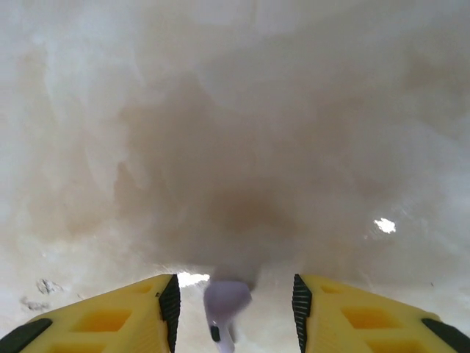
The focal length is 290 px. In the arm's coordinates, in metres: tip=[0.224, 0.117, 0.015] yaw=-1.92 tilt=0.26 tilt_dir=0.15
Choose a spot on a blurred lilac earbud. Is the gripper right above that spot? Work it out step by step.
Blurred lilac earbud: at (227, 301)
Going straight down, the gripper lands at: (240, 273)
Gap right in the picture ≈ -0.004 m
Gap up in the picture ≈ -0.008 m
Picture right, in the arm's axes = (cos(yaw), sin(yaw)) = (cos(-1.92), sin(-1.92)) = (-0.342, -0.940)
Picture up, in the arm's axes = (-sin(yaw), cos(yaw)) = (0.940, -0.342)
Move = gap right × picture right + gap up × picture up = -0.004 × (-0.342, -0.940) + (-0.008) × (0.940, -0.342) = (-0.006, 0.006) m
Goal = tip + move = (0.224, 0.117) + (-0.006, 0.006) = (0.218, 0.123) m
Length of the move = √((-0.006)² + 0.006²) = 0.008 m
Lined up (within 0.02 m)? 0.008 < 0.02, so yes
